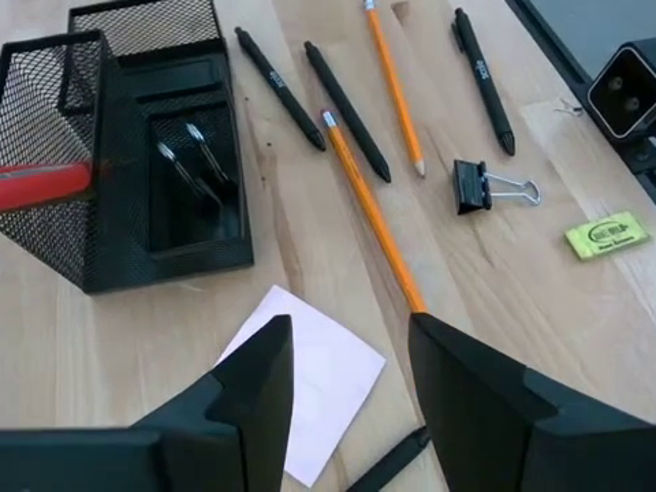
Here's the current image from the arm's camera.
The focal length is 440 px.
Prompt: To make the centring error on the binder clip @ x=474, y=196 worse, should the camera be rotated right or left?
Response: left

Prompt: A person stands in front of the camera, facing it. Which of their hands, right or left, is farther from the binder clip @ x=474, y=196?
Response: right

